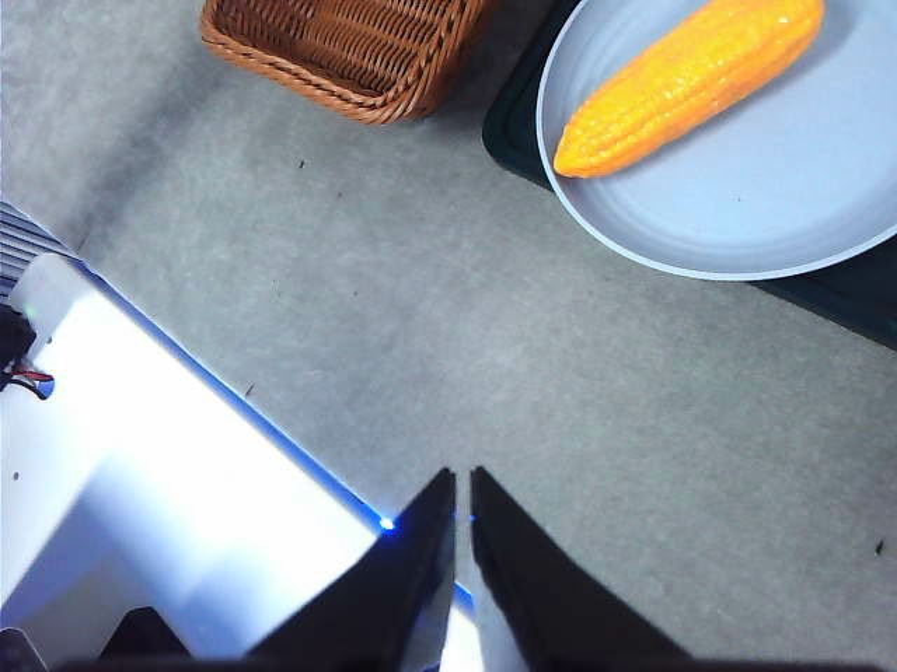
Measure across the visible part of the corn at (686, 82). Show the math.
Physical size ≈ 4.3 cm
Endpoints: (658, 40), (709, 117)
Apparent size = √((709 − 658)² + (117 − 40)²) = 92 px
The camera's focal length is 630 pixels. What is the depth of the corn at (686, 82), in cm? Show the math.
Depth = focal length × physical size ÷ apparent size = 630 × 4.3 ÷ 92 = 29.4 cm
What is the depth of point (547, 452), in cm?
32.7
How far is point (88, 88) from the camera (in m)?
0.564
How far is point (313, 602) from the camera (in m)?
0.075
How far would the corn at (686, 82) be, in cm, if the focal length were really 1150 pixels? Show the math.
Depth = focal length × physical size ÷ apparent size = 1150 × 4.3 ÷ 92 = 53.8 cm
